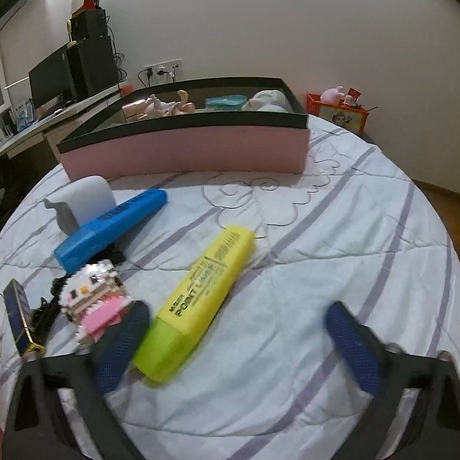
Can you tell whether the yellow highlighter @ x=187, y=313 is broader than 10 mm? Yes.
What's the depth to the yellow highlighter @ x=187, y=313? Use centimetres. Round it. Approx. 10 cm.
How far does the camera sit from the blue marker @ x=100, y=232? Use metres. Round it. Approx. 0.12 m.
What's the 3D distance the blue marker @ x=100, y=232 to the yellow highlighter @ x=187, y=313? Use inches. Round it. Approx. 3 in.
